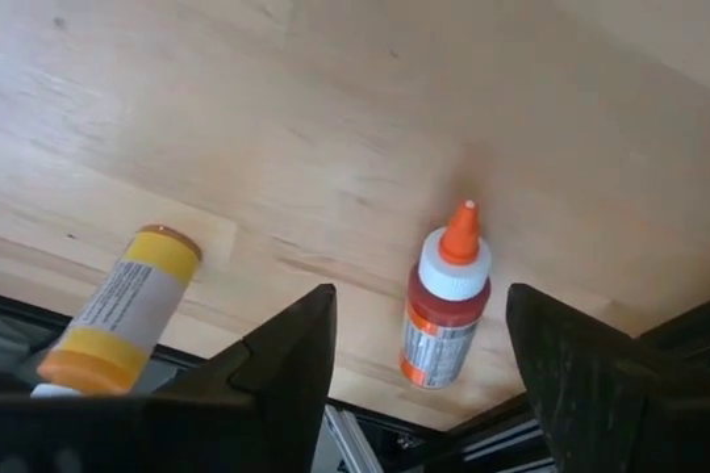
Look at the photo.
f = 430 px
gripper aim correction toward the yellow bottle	Left by 0.13 meters; down by 0.04 meters.
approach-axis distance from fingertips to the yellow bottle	0.06 meters.
